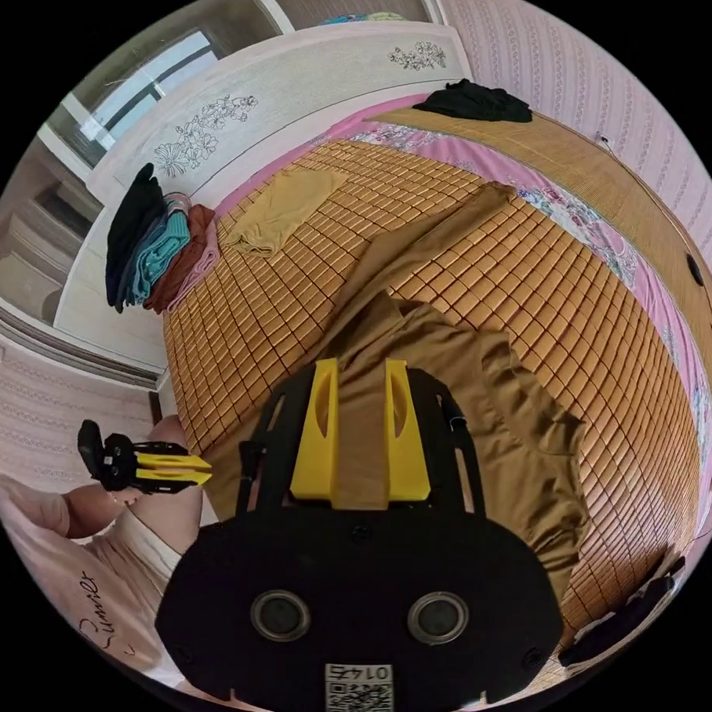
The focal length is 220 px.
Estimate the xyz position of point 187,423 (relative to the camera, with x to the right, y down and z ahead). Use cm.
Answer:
(-34.0, 13.3, 35.4)

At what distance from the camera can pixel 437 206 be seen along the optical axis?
33.6 cm

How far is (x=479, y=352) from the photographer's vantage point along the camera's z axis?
0.804 feet

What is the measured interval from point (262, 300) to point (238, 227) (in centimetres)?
27.7

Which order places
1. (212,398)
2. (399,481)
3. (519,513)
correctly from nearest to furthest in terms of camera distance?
(399,481)
(519,513)
(212,398)

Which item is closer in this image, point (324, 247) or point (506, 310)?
point (506, 310)

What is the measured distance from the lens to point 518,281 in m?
0.262

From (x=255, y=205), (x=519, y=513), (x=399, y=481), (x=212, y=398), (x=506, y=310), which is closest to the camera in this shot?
(x=399, y=481)

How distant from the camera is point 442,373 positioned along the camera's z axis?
0.838 ft

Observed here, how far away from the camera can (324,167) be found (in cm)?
49.4

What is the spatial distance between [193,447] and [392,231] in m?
0.545

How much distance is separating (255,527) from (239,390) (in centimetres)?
33.8

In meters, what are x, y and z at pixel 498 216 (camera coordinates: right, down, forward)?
(0.257, -0.256, 0.302)

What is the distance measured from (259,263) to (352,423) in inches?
14.77

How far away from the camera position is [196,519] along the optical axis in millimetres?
353

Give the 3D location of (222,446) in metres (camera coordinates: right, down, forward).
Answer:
(-0.227, 0.150, 0.312)

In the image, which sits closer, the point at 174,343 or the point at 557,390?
the point at 557,390

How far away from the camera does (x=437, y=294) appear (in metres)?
0.290

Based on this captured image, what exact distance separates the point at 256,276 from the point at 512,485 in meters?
0.548

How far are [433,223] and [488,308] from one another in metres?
0.181

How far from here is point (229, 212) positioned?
0.569 m

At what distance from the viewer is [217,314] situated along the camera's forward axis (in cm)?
40.9

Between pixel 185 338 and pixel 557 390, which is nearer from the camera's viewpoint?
pixel 557 390
